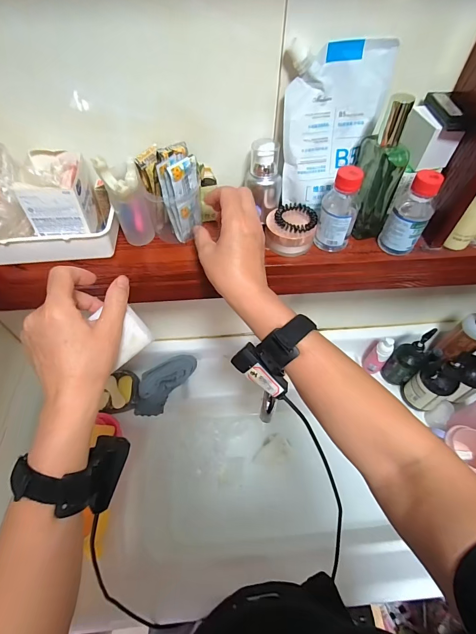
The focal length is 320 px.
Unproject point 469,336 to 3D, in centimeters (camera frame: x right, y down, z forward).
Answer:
(47.2, 4.0, 66.1)

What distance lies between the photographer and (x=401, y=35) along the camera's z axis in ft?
1.08

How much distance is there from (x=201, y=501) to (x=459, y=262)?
2.201 feet

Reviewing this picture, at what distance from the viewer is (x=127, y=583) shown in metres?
0.56

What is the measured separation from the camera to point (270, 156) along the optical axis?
39.0 cm

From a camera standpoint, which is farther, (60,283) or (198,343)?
(198,343)

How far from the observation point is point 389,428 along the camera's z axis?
0.928 feet

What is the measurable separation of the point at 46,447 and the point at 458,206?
19.76 inches

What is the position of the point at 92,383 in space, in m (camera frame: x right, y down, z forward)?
(-0.132, 0.061, 0.295)

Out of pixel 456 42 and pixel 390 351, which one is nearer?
pixel 456 42

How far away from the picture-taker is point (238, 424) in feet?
2.57

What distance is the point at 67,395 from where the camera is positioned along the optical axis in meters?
0.29

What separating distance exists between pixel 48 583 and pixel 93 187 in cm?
40.7

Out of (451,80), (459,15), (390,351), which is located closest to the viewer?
(459,15)

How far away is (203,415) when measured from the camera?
2.535 ft

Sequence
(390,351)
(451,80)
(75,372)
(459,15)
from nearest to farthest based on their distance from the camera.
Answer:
(75,372)
(459,15)
(451,80)
(390,351)

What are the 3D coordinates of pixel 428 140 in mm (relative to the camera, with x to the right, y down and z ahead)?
(209, -194, 356)

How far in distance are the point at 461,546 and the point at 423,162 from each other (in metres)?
0.37

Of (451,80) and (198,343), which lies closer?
(451,80)

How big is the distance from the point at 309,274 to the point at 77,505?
36.0cm

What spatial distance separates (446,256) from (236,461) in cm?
60.4

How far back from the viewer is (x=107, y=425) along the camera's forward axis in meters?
0.68

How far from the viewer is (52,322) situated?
0.28 m
